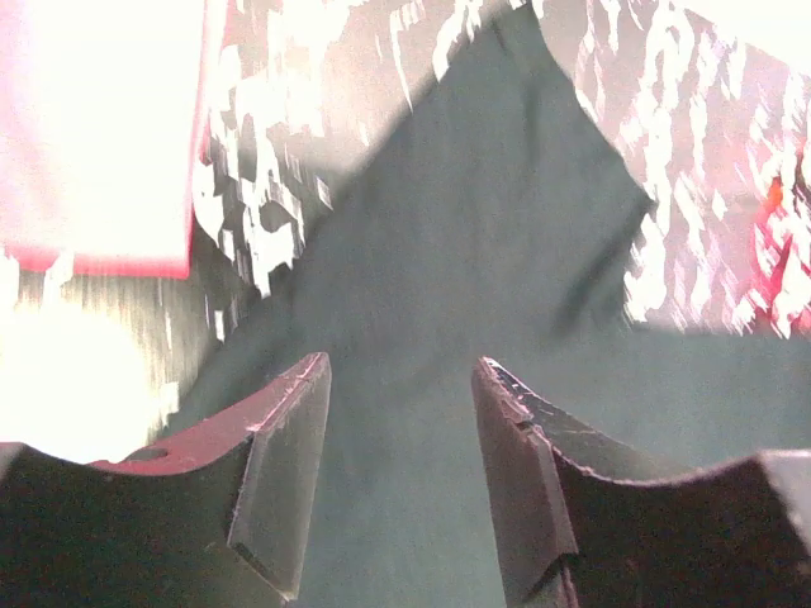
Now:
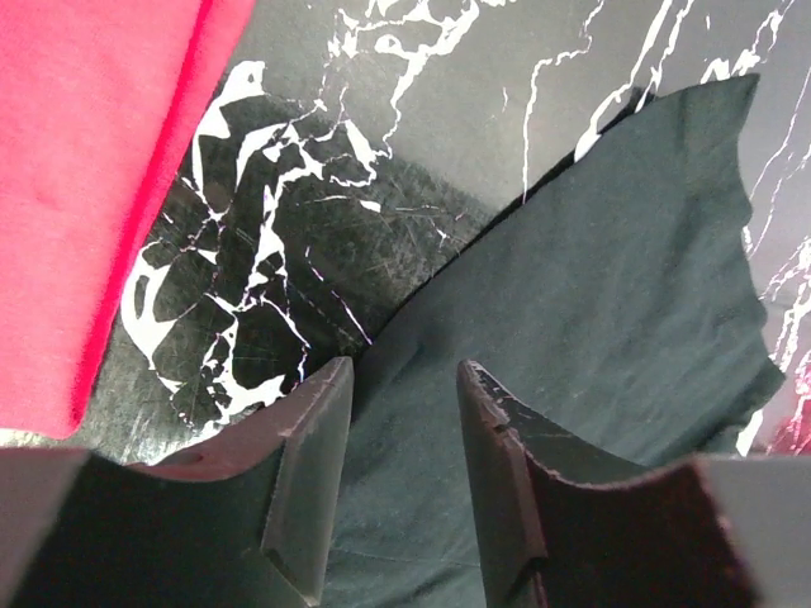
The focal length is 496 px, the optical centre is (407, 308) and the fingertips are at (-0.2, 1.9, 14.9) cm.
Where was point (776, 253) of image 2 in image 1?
[613, 108]
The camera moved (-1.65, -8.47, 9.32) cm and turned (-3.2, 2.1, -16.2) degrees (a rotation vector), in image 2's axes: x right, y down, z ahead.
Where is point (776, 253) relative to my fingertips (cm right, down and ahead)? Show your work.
Same point in image 1: (613, 108)
Lens distortion: small
Without the rotation = (613, 108) rotated by (3.2, -2.1, 16.2) degrees = (648, 143)
Shift in x = 648 − 776 = -128 px
Pixels from centre = 648 − 407 = 241 px
Depth = (focal length × move right − pixels from centre × move ahead) / shift = (496 × (-1.65) − 241 × 9.32) / (-128) = (-818.4 − 2246.12) / (-128) = -3064.52 / (-128) = 23.9 cm
Right of the camera ≈ 18.0 cm
Down from the camera ≈ -2.7 cm
Offset = (right, down, depth) − fingertips = (18.0, -2.7, 23.9) − (-0.2, 1.9, 14.9) = (18.2, -4.6, 9.0) cm
Between the fingers? no
